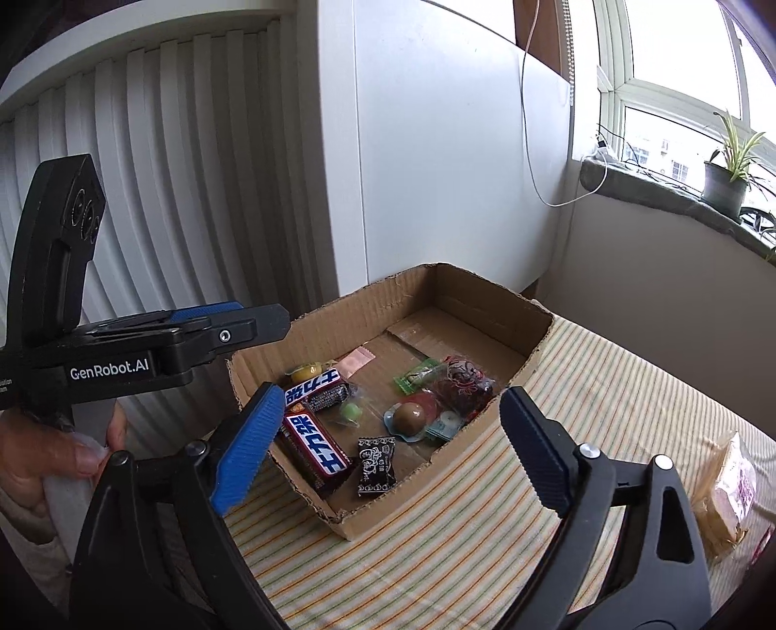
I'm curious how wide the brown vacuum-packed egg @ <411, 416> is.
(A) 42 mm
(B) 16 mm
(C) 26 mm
C
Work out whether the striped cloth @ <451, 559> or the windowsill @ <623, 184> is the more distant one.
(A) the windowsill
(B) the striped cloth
A
